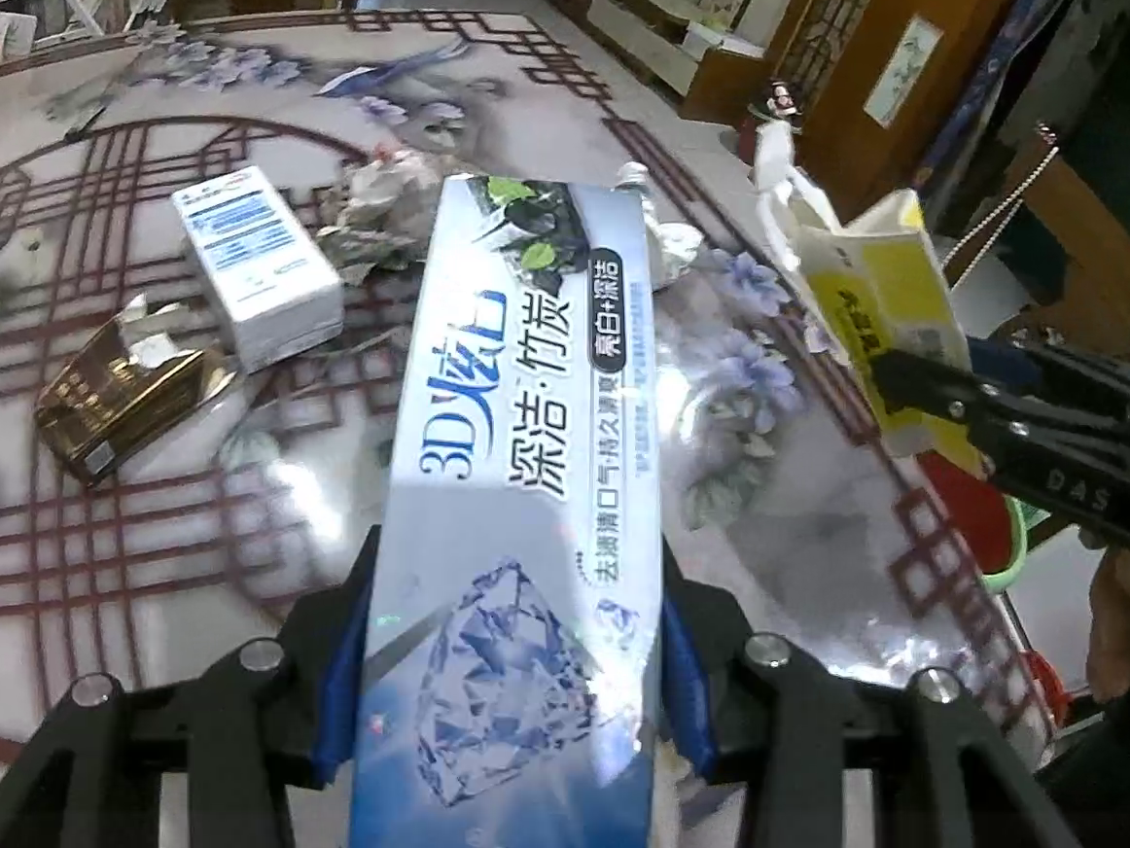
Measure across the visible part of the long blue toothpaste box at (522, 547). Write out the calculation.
Actual size ≈ 4.6 cm
Edge pixels: (379, 535), (661, 559)
Apparent size = √((661 - 379)² + (559 - 535)²) = 283 px
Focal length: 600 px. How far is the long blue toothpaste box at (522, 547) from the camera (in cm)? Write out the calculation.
Distance from the camera = focal length · actual size / apparent size = 600 · 4.6 / 283 = 9.8 cm
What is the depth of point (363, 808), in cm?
7.1
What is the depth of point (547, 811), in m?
0.073
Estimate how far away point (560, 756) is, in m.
0.077
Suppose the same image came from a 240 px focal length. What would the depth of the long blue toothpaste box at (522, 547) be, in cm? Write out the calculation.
Distance from the camera = focal length · actual size / apparent size = 240 · 4.6 / 283 = 3.9 cm
